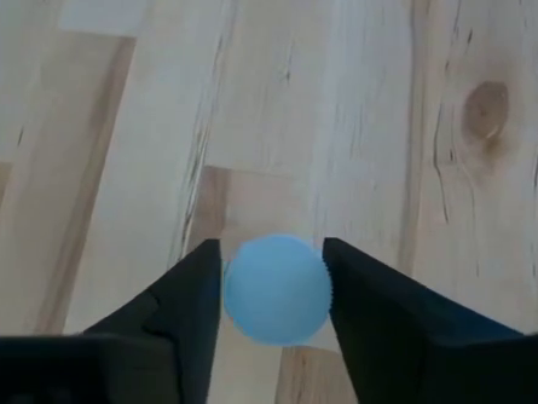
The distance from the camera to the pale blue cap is nine centimetres.
